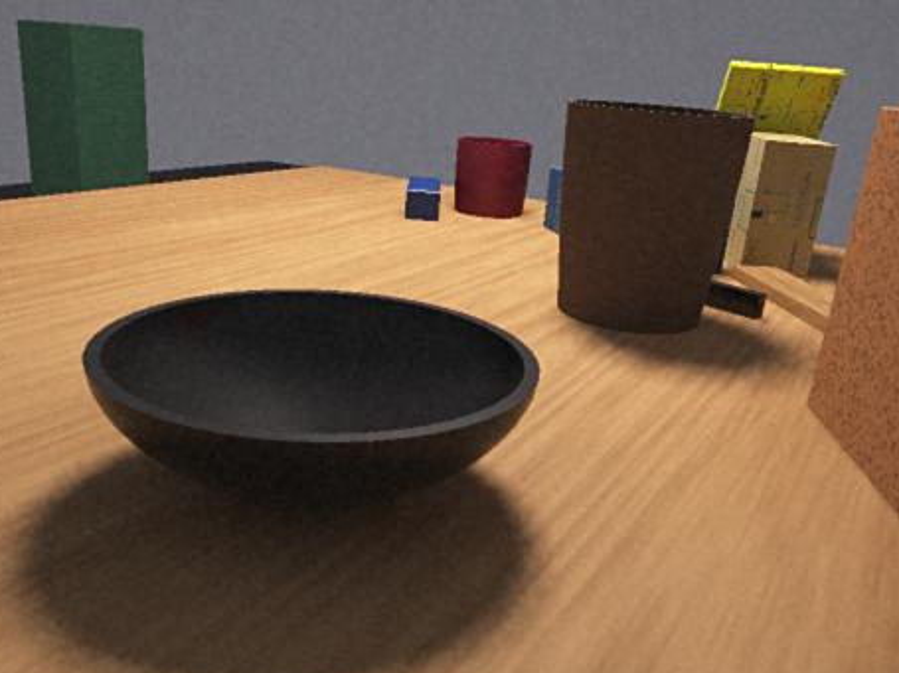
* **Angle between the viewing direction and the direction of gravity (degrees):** 72
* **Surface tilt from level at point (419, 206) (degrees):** 90
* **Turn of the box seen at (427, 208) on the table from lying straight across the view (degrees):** 89
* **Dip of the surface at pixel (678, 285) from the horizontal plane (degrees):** 84
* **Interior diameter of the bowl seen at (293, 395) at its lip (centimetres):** 13
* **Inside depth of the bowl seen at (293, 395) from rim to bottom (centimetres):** 4
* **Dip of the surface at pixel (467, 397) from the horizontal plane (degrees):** 46
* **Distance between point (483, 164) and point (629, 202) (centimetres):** 33
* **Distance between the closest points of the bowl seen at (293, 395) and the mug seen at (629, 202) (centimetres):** 16
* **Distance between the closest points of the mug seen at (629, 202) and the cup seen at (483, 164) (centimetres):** 21
